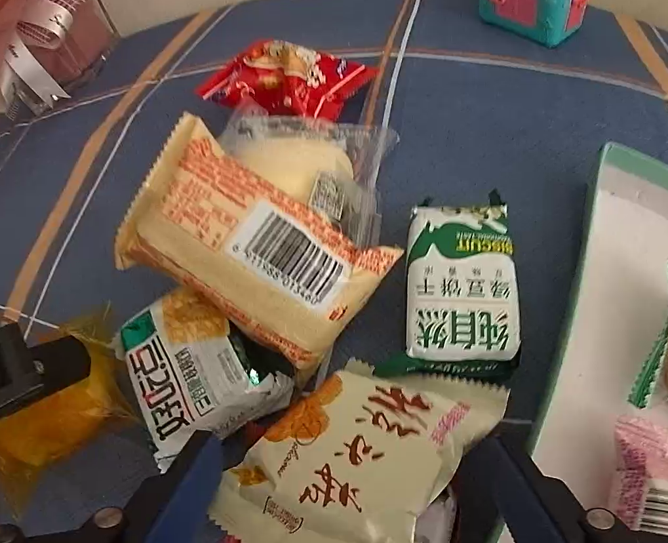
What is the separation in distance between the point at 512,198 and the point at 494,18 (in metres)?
0.188

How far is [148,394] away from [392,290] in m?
0.108

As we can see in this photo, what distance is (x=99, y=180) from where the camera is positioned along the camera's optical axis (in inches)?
10.04

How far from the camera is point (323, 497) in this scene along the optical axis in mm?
97

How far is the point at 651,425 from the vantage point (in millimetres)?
99

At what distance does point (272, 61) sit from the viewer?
20.1 cm

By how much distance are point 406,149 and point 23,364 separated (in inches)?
7.57

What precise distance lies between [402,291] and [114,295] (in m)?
0.154

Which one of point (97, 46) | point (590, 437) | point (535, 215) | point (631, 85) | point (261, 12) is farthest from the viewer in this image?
point (97, 46)

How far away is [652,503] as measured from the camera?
78 millimetres

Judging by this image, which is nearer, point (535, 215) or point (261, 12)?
point (535, 215)

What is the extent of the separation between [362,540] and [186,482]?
1.90 inches

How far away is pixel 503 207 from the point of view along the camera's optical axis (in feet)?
0.496

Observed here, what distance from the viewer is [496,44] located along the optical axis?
0.793ft

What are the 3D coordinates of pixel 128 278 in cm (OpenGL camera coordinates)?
(-11.3, -0.1, -20.3)

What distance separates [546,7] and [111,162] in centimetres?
33.3

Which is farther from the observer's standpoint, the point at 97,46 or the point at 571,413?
the point at 97,46

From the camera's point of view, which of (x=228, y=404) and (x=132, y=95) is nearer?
(x=228, y=404)

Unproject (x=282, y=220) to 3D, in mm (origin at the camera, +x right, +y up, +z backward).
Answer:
(-17, 17, -132)

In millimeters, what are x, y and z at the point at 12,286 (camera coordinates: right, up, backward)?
(-241, -2, -231)

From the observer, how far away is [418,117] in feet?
0.691

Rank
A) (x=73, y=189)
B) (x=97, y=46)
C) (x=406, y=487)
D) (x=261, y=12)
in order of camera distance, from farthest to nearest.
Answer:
(x=97, y=46), (x=261, y=12), (x=73, y=189), (x=406, y=487)

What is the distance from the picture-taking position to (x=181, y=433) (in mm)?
131
